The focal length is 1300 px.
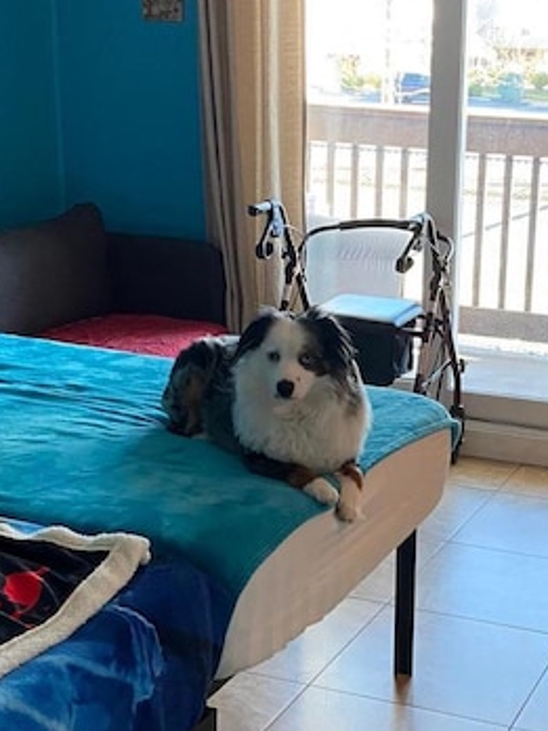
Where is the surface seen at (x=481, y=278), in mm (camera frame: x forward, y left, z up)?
(4977, -804, 336)

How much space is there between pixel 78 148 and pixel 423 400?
102 inches

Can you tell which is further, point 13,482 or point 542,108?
point 542,108

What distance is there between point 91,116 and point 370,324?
5.03 ft

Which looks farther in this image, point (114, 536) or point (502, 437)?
point (502, 437)

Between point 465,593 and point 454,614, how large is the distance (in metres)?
0.14

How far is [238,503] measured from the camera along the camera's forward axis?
7.28ft

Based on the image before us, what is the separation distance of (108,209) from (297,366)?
9.50 ft

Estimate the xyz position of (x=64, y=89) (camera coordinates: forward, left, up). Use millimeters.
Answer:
(5073, 783, 1039)

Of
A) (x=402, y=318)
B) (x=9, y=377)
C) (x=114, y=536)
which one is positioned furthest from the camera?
(x=402, y=318)

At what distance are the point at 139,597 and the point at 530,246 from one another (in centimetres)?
328

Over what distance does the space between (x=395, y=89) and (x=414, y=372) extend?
1012mm

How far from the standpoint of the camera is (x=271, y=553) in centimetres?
215

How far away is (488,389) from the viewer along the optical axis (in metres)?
4.73

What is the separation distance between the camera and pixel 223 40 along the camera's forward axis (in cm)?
462

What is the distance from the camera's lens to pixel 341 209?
16.2 feet

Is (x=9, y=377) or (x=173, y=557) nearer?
(x=173, y=557)

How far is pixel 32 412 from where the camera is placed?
9.07ft

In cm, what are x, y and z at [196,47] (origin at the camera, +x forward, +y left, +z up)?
(479, 27, 114)

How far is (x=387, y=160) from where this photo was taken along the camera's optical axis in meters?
4.77

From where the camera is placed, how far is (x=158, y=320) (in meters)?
4.62

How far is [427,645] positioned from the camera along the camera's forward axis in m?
3.18

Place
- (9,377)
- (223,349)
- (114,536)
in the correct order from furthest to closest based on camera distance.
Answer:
(9,377)
(223,349)
(114,536)
